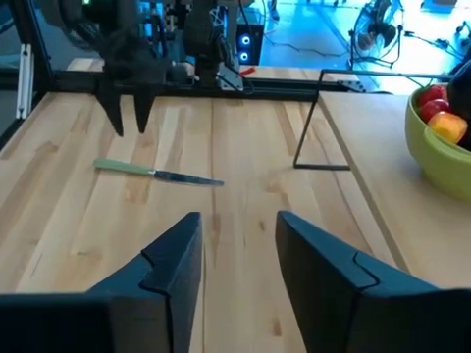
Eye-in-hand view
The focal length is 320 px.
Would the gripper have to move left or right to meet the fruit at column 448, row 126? Right, that's it.
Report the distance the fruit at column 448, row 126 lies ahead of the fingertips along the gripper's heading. I'd say 16.7 centimetres.
